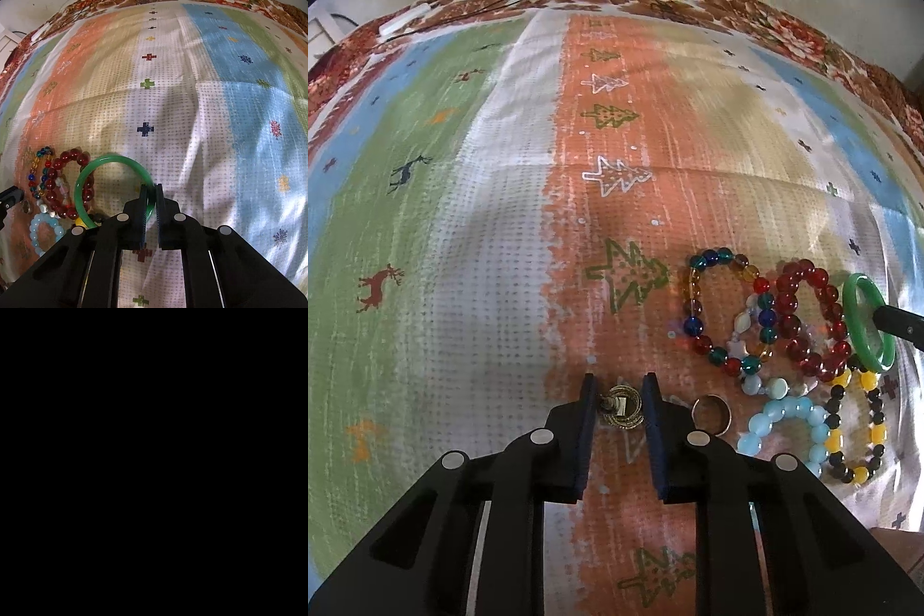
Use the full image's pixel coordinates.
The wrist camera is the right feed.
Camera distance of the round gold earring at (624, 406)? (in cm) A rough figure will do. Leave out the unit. 12
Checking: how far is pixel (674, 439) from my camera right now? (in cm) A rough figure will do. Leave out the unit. 8
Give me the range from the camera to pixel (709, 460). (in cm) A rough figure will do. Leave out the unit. 6
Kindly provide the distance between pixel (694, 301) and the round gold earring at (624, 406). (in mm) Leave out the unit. 60
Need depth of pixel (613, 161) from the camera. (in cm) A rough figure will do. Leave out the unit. 17
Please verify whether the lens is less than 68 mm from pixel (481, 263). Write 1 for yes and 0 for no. 0
